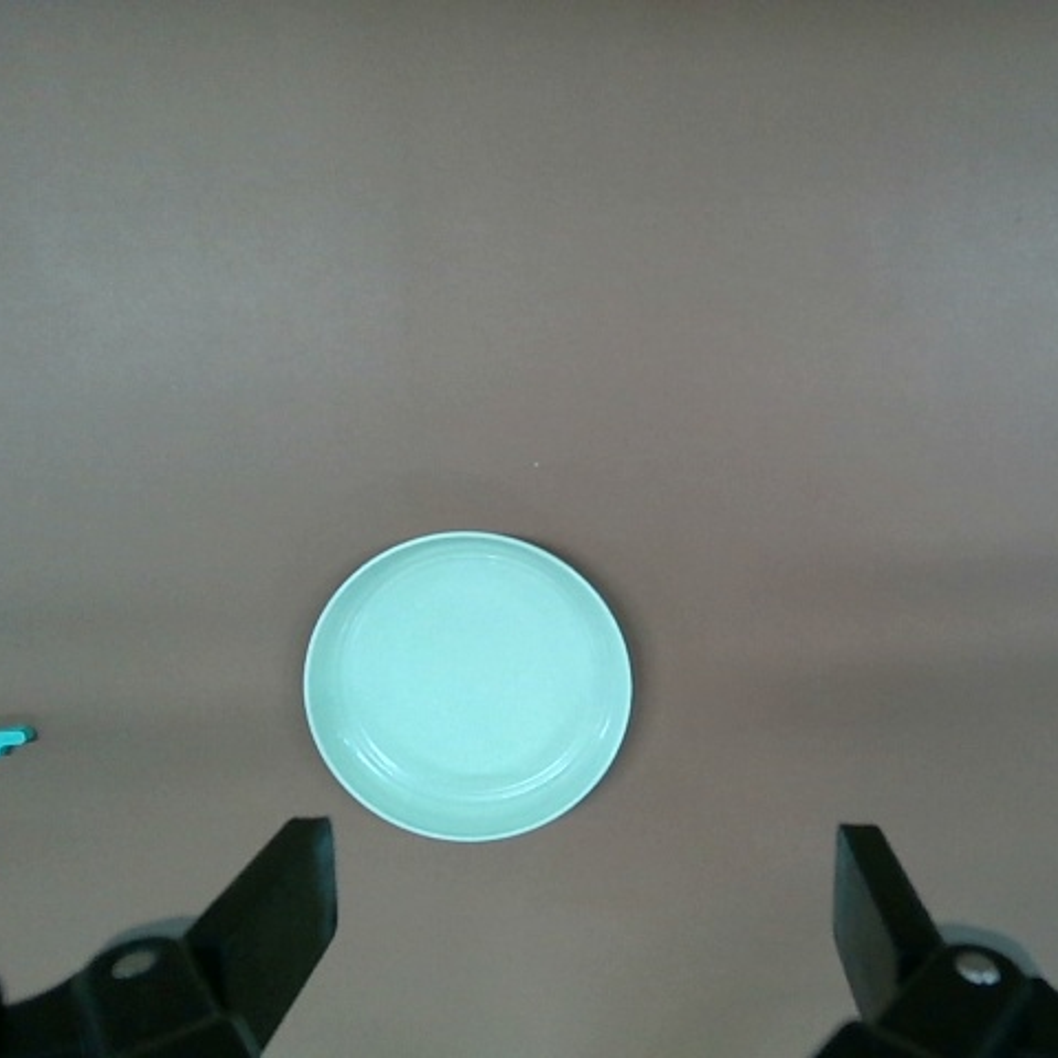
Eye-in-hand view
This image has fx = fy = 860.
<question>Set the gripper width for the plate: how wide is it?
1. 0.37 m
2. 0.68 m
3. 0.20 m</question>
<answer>3.</answer>
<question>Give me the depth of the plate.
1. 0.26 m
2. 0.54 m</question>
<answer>2.</answer>
